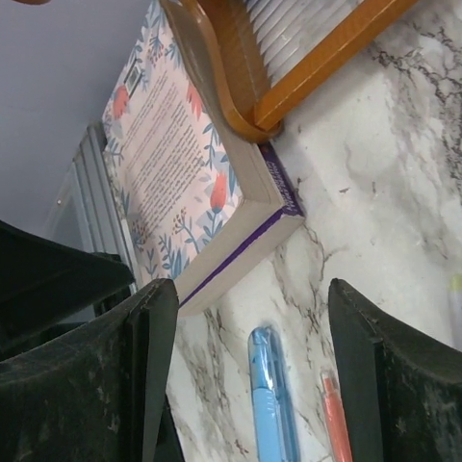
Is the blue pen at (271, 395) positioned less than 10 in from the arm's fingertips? Yep
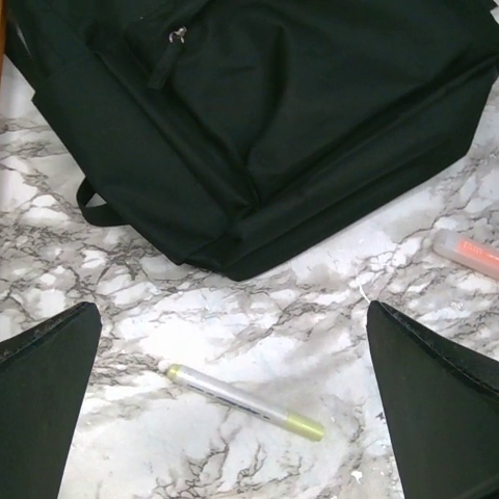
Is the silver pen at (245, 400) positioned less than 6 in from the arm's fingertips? Nope
